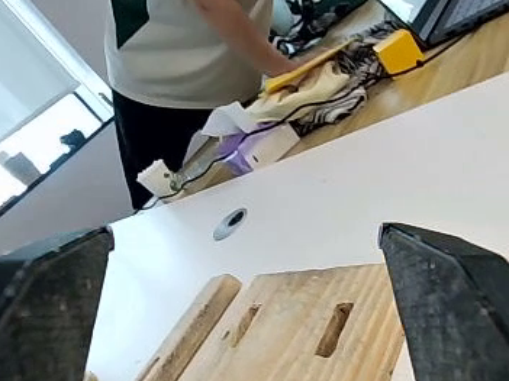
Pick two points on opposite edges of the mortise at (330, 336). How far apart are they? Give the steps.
True size ≈ 3.5 cm
Opposite edges: (322, 357), (344, 303)
Size in the image = √((344 − 322)² + (357 − 303)²) = 58 px
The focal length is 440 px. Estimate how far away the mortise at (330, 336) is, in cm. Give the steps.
Distance = focal length × true size ÷ size in the image = 440 × 3.5 ÷ 58 = 26.6 cm
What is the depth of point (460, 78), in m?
0.489
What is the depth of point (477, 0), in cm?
59.2
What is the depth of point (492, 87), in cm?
39.3
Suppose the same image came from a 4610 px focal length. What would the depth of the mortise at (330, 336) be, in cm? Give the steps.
Distance = focal length × true size ÷ size in the image = 4610 × 3.5 ÷ 58 = 278.2 cm
